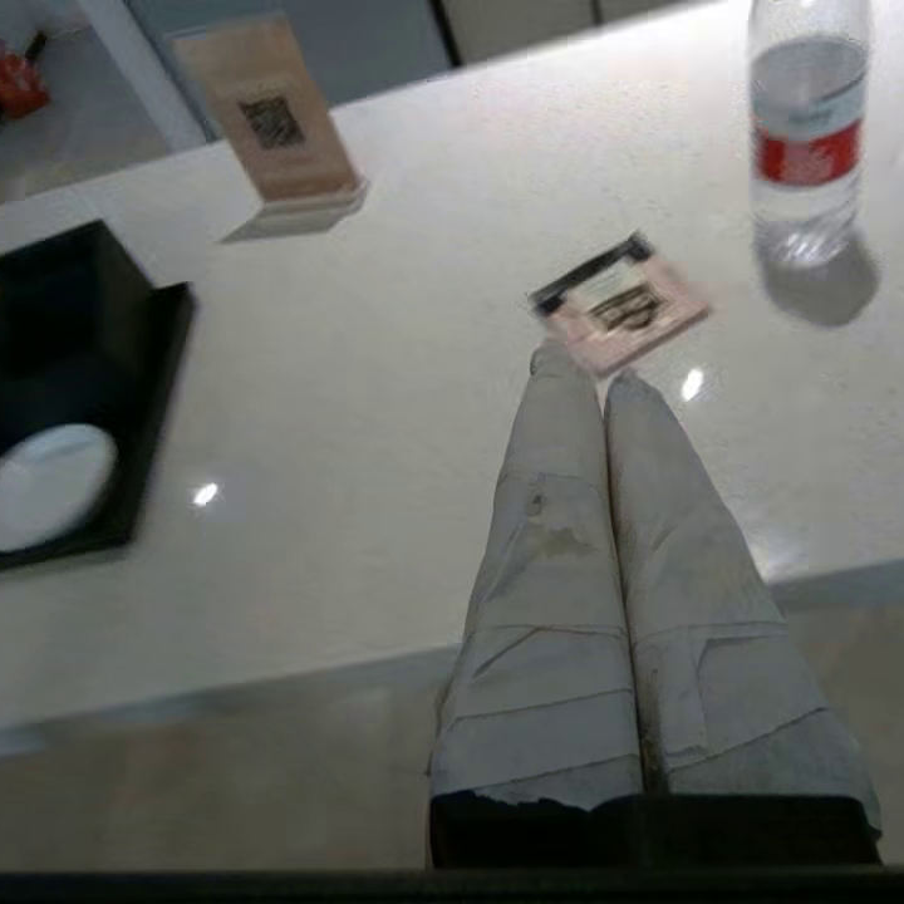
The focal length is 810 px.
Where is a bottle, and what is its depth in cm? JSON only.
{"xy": [804, 234], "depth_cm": 50.5}
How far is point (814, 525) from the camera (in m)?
0.415
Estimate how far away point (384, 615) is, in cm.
44.3
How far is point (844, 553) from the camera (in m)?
0.403
